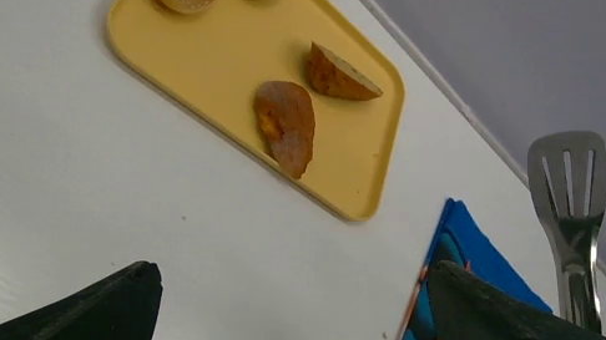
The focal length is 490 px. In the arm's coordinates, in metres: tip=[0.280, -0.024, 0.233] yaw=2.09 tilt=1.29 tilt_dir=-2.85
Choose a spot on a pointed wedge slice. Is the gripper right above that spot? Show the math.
Pointed wedge slice: at (341, 75)
Going straight down, the gripper lands at: (89, 330)
Error right in the image ≈ 0.190 m
Error up in the image ≈ 0.253 m
Image right, in the arm's axes = (cos(yaw), sin(yaw)) = (cos(2.09), sin(2.09)) = (-0.496, 0.868)
Image up, in the arm's axes = (-sin(yaw), cos(yaw)) = (-0.868, -0.496)
Move = error right × image right + error up × image up = 0.190 × (-0.496, 0.868) + 0.253 × (-0.868, -0.496) = (-0.314, 0.039) m
New position = tip + move = (0.280, -0.024) + (-0.314, 0.039) = (-0.034, 0.015) m
Length of the move = √((-0.314)² + 0.039²) = 0.316 m
Lined up (within 0.02 m)? 0.316 ≥ 0.02, so no
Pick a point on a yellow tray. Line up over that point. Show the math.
Yellow tray: at (222, 50)
Going straight down, the gripper lands at: (89, 330)
Error right in the image ≈ 0.078 m
Error up in the image ≈ 0.251 m
Image right, in the arm's axes = (cos(yaw), sin(yaw)) = (cos(2.09), sin(2.09)) = (-0.496, 0.868)
Image up, in the arm's axes = (-sin(yaw), cos(yaw)) = (-0.868, -0.496)
Move = error right × image right + error up × image up = 0.078 × (-0.496, 0.868) + 0.251 × (-0.868, -0.496) = (-0.257, -0.057) m
New position = tip + move = (0.280, -0.024) + (-0.257, -0.057) = (0.023, -0.081) m
Length of the move = √((-0.257)² + (-0.057)²) = 0.263 m
Lined up before the move (within 0.02 m)? 0.263 ≥ 0.02, so no
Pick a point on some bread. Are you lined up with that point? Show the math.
Bread: at (287, 123)
Going straight down, the gripper lands at: (89, 330)
Error right in the image ≈ 0.136 m
Error up in the image ≈ 0.187 m
Image right, in the arm's axes = (cos(yaw), sin(yaw)) = (cos(2.09), sin(2.09)) = (-0.496, 0.868)
Image up, in the arm's axes = (-sin(yaw), cos(yaw)) = (-0.868, -0.496)
Move = error right × image right + error up × image up = 0.136 × (-0.496, 0.868) + 0.187 × (-0.868, -0.496) = (-0.230, 0.025) m
New position = tip + move = (0.280, -0.024) + (-0.230, 0.025) = (0.050, 0.001) m
Length of the move = √((-0.230)² + 0.025²) = 0.231 m
Lined up (within 0.02 m)? 0.231 ≥ 0.02, so no
